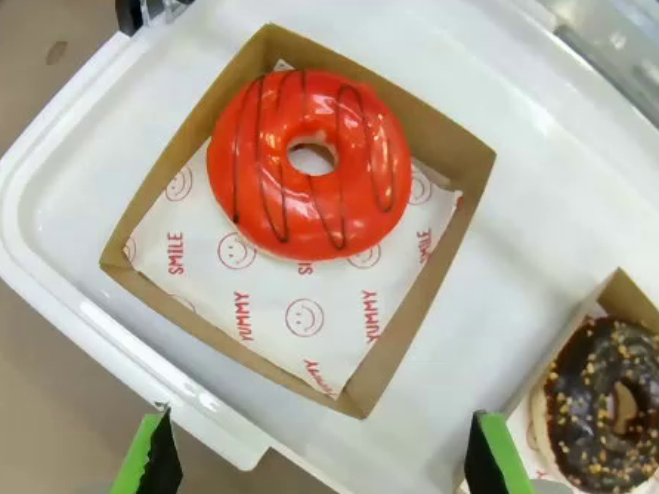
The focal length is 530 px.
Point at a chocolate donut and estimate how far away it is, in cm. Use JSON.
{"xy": [608, 451], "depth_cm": 22.0}
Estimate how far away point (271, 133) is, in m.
0.223
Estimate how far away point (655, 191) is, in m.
0.289
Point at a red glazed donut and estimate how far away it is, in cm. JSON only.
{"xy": [299, 215], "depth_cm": 22.0}
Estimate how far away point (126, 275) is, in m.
0.219
